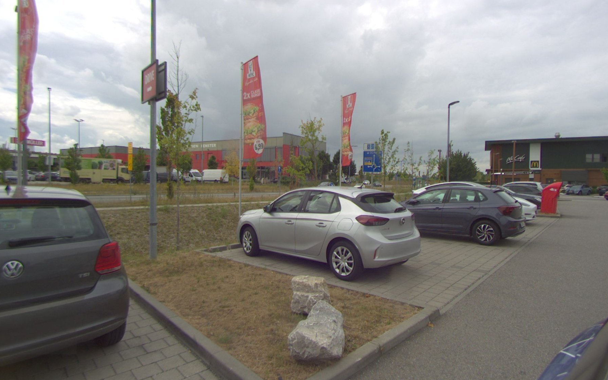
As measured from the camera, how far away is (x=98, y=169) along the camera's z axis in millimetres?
43386

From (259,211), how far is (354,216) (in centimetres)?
244

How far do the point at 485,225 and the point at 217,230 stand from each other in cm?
1074

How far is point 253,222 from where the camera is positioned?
699cm

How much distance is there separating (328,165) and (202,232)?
6395 cm

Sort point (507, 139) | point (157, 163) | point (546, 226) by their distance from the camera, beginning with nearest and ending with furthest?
point (157, 163) → point (546, 226) → point (507, 139)

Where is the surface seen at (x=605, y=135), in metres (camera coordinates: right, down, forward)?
(50.13, -8.78, 56.87)

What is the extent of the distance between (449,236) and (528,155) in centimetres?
6604

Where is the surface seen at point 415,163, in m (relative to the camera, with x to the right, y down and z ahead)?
(9.17, -2.07, 27.90)

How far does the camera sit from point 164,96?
6.38 metres

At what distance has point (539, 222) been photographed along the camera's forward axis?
12.8 m

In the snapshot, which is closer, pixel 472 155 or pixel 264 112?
pixel 264 112

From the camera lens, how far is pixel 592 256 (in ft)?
23.0

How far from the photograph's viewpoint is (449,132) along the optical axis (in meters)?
19.3

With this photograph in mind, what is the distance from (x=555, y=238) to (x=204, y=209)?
44.3ft

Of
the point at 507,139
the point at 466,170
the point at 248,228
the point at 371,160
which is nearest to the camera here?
the point at 248,228

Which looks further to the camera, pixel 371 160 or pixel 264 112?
pixel 371 160

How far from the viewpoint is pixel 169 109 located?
1976 cm

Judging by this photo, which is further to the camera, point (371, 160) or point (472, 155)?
point (472, 155)

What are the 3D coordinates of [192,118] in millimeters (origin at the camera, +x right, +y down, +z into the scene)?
(-3982, -2444, 11962)

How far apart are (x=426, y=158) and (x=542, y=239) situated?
23.5 m

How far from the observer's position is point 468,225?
880 cm

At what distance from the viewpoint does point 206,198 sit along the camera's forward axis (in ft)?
70.9
